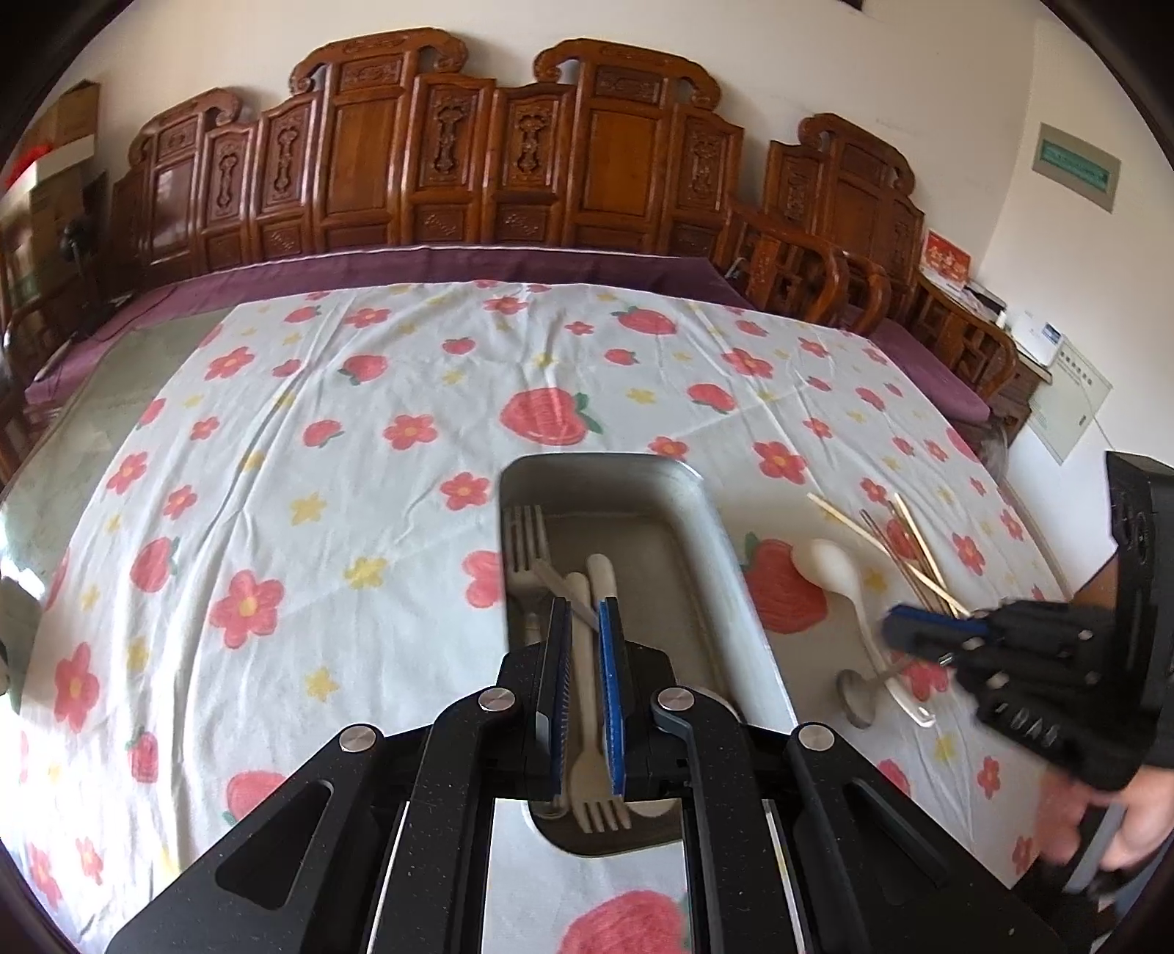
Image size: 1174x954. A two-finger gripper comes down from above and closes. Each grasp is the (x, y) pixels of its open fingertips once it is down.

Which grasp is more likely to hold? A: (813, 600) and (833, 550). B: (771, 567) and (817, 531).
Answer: A

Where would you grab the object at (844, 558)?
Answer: [[817, 616], [825, 535]]

